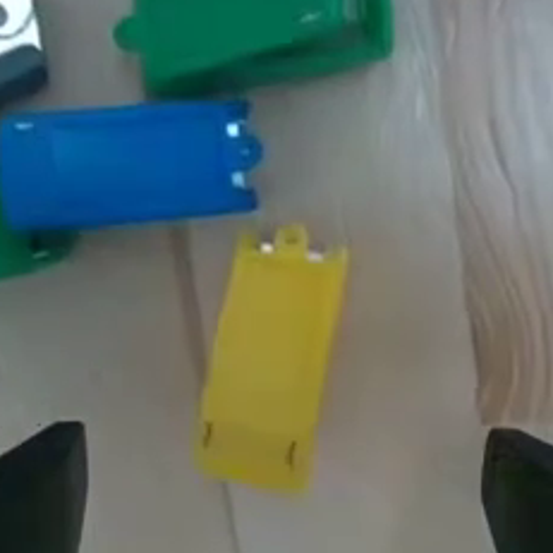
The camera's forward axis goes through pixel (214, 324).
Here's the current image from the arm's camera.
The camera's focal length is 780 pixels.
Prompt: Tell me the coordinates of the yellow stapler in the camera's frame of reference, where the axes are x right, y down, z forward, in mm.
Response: [8, 5, 114]

